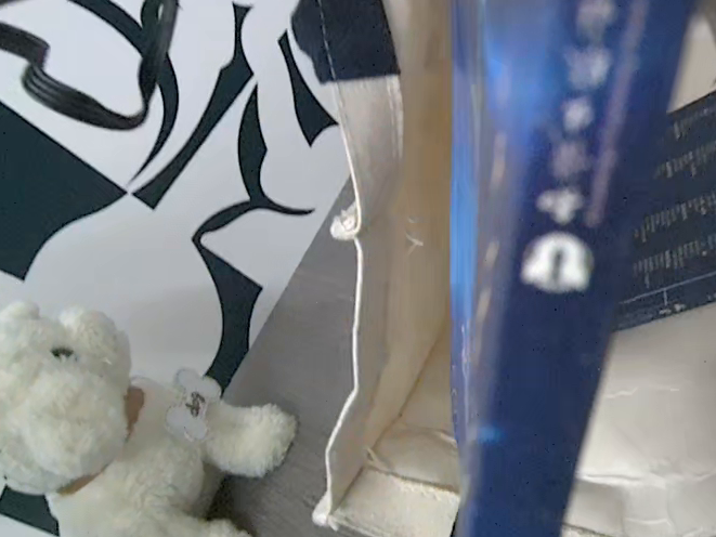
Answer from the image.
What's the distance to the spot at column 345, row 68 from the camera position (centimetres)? That's 26.7 cm.
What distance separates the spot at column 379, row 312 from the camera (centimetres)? 31.3 cm.
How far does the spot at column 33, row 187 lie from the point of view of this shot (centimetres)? Its depth is about 70.2 cm.
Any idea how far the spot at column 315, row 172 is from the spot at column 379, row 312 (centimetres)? Looks like 50.9 cm.
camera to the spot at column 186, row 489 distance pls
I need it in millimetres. Depth: 570 mm.
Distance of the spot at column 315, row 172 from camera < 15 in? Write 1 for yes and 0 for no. 0
